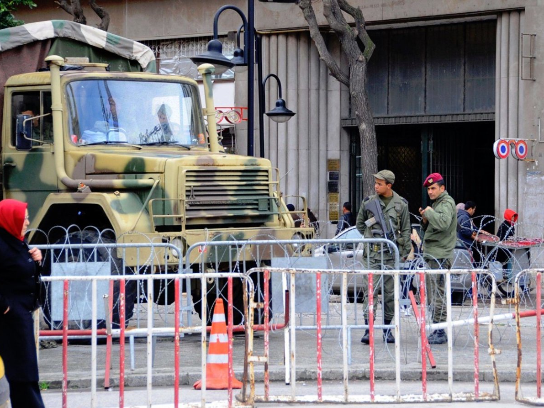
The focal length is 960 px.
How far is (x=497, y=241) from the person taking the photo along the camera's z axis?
17.2 m

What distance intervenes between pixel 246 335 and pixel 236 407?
602 mm

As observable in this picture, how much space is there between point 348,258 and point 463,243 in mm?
2251

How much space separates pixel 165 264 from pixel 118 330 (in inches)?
75.3

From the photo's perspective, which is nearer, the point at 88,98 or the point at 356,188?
the point at 88,98

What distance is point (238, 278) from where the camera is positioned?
1174 cm

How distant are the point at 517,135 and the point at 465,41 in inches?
110

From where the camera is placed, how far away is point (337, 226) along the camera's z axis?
842 inches

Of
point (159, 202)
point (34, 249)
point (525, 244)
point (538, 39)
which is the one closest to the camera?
point (34, 249)

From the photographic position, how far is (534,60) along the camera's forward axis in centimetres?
2078

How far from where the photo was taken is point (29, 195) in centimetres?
1179

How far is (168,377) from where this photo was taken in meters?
9.27

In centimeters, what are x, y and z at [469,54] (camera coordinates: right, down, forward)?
(461, -349, 2248)

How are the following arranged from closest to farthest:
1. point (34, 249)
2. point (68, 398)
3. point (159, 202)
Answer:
point (34, 249) → point (68, 398) → point (159, 202)

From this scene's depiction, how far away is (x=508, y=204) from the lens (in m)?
21.3

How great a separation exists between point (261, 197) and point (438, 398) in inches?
161

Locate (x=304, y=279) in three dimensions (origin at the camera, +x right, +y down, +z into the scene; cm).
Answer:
(34, 79, 1005)

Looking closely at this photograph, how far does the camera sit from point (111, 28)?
2658 cm

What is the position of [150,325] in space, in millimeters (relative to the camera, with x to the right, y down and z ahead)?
(-984, 992, 7837)

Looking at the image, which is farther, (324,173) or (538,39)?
(324,173)

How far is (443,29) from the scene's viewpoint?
74.9ft

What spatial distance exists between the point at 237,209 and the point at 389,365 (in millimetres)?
2730

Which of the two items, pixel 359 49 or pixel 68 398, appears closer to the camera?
pixel 68 398
